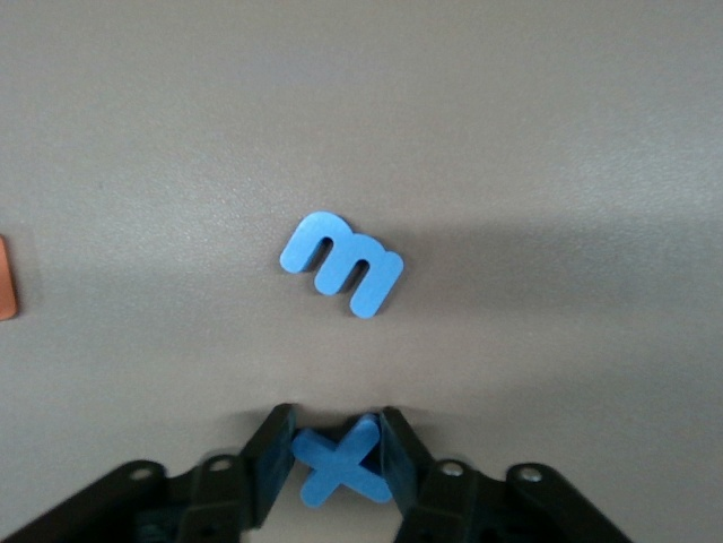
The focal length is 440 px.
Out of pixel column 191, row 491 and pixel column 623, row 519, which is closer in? pixel column 191, row 491
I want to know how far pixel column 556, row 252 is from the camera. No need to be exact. about 0.15 m
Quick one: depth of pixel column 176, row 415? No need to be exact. about 0.16 m
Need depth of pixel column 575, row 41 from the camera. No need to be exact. about 0.14 m
